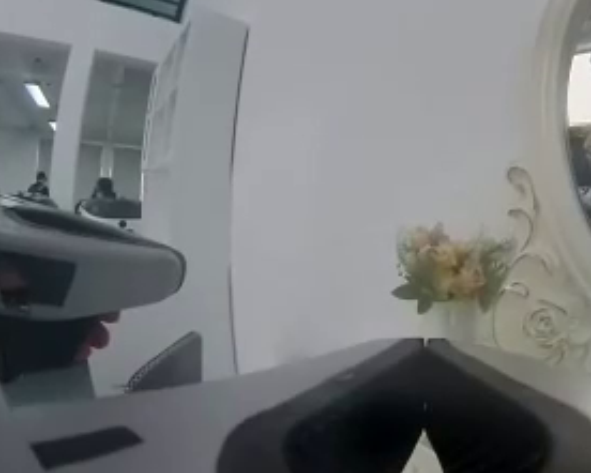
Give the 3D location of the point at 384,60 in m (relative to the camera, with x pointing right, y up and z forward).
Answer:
(0.168, 0.374, 0.612)

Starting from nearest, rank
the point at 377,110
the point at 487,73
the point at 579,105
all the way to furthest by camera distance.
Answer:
the point at 579,105
the point at 487,73
the point at 377,110

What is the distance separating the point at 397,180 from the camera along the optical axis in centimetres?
60.0

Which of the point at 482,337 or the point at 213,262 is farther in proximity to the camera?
the point at 213,262

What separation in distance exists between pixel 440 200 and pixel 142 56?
2.980 m

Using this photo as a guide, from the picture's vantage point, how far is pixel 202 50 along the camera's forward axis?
1251 mm

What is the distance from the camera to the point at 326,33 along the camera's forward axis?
79.6cm

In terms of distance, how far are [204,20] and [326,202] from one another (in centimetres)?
101.5

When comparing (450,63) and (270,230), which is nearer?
(450,63)

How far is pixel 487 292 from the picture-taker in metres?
0.427

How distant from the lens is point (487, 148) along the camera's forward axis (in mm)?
425

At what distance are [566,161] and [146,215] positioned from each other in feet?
6.422

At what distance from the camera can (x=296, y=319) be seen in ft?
3.232

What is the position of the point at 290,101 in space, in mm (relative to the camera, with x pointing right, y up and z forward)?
(-33, 400, 957)

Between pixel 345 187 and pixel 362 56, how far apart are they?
0.310 meters

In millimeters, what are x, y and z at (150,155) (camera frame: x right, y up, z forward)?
(-765, 390, 1735)

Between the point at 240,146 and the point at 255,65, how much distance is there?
0.317 meters

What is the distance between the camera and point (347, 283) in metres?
0.763

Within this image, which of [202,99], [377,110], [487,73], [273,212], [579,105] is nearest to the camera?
[579,105]

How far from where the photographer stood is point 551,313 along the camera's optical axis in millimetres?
330

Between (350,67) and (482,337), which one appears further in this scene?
(350,67)

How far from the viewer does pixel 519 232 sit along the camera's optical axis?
1.240 ft

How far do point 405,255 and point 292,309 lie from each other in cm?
59.0
